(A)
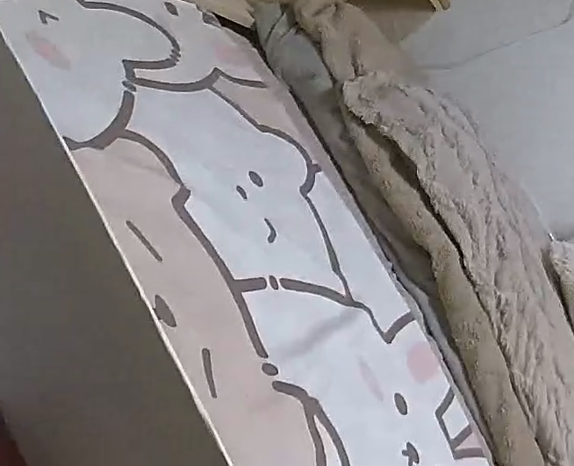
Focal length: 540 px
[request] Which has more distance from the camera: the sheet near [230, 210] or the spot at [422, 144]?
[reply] The spot at [422, 144], it's more distant.
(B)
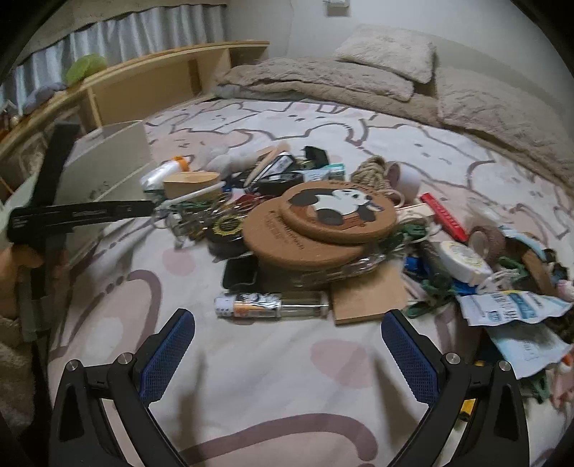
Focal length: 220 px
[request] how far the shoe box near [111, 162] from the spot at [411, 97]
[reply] Roughly 814 millimetres.
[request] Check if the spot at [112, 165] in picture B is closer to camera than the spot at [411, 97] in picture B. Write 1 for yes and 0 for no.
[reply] 1
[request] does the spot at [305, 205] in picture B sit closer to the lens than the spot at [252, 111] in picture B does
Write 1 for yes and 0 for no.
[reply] 1
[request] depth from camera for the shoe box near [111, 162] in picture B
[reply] 225 millimetres from the camera.
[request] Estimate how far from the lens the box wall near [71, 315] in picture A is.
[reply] Its depth is about 161 millimetres.
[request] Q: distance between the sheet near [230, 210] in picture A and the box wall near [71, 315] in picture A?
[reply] Straight line: 317 millimetres.
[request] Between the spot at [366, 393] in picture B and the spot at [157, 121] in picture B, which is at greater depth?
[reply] The spot at [157, 121] in picture B sits farther back.
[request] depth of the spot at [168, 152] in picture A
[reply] Roughly 449 millimetres from the viewpoint.
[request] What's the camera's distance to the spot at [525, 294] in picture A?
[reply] That's 729 millimetres.
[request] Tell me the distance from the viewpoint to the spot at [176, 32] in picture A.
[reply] The depth is 597 millimetres.
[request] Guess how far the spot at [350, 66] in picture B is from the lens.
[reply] It's roughly 602 millimetres from the lens.
